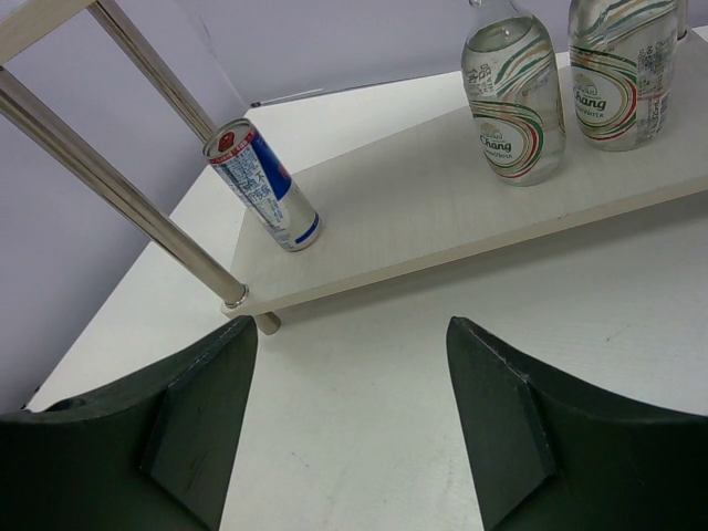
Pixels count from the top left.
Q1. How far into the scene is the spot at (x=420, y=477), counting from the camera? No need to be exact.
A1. 33 cm

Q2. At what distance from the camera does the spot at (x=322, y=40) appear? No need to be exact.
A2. 75 cm

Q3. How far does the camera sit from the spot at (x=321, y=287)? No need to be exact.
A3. 40 cm

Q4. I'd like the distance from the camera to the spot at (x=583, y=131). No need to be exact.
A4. 35 cm

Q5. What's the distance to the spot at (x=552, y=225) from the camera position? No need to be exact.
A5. 33 cm

